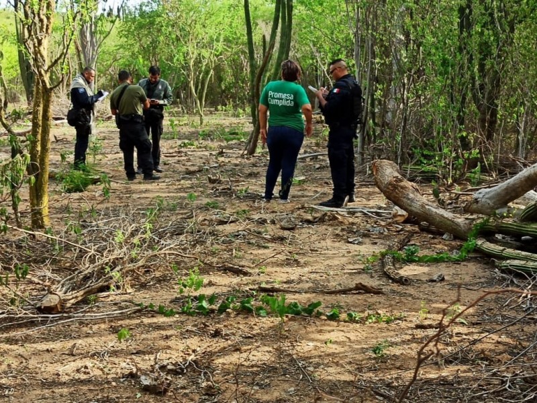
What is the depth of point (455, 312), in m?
4.609
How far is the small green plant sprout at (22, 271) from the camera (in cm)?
469.9
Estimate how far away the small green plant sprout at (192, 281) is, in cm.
518.0
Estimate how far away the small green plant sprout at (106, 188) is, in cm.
875.8
